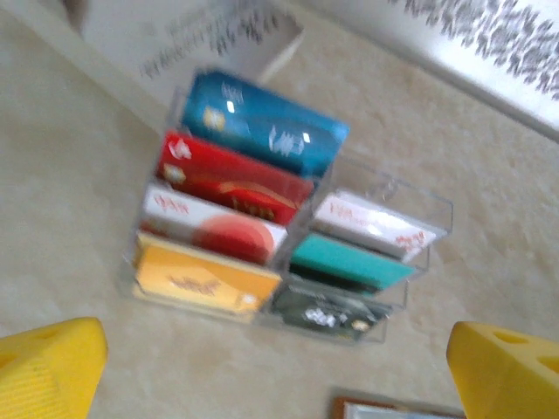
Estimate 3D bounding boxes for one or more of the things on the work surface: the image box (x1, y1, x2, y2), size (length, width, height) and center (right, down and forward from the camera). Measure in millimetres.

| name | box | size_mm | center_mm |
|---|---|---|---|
| clear plastic card holder | [121, 230, 281, 323] | [96, 32, 54] | [-54, 49, 226] |
| clear plastic card holder | [258, 274, 392, 346] | [122, 30, 49] | [47, 84, 262] |

